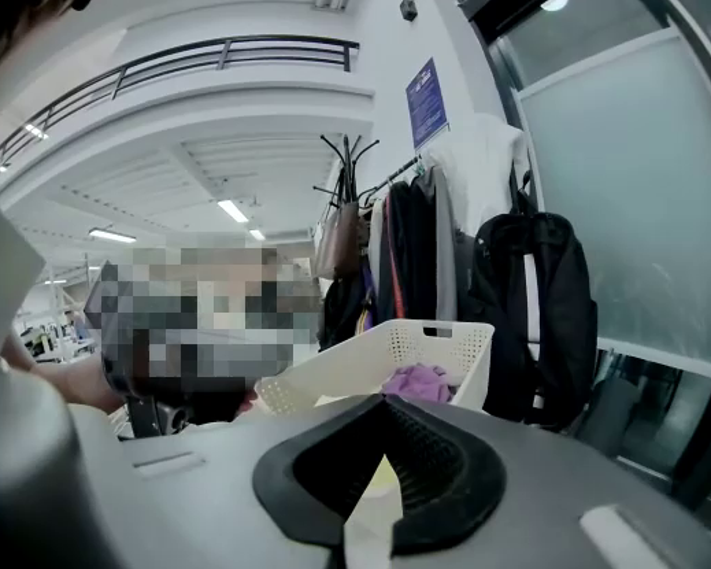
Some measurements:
Measured from the camera, the spot at (528, 283) is 0.40 meters away.
Measured from the camera, the spot at (311, 163) is 2.76 meters away.
Measured from the camera, the spot at (577, 300) is 0.27 meters away.
Measured from the camera, the spot at (569, 217) is 0.59 meters away.
